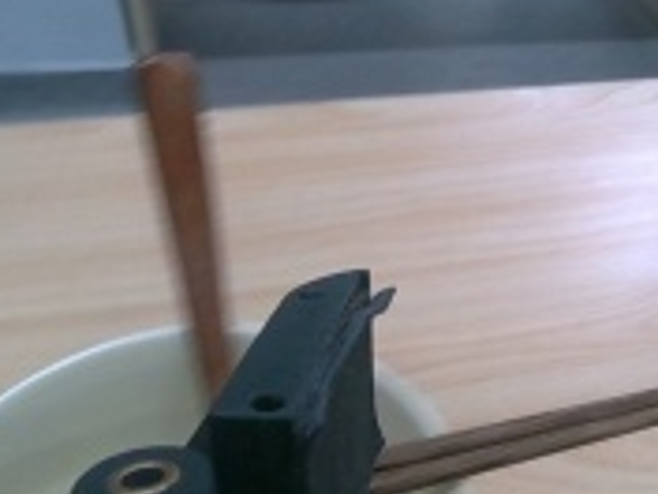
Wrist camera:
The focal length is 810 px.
Would you say pixel (282, 121) sits under 6.7 in away from the camera? No.
Tell me the distance from the viewpoint to pixel (87, 192). [inches] Number only. 15.0
Is pixel (622, 162) nearer the camera than pixel (315, 275), or is it the reverse? pixel (315, 275)
I'd like to know the distance between pixel (110, 372) and pixel (315, 275). [inches] Number only. 5.2
Less than 10 in from the camera: is that where pixel (110, 372) is? Yes.
distance from camera to pixel (84, 46) in inches? Number only. 58.8
What's the depth to pixel (342, 1) in inches? Number only. 74.1
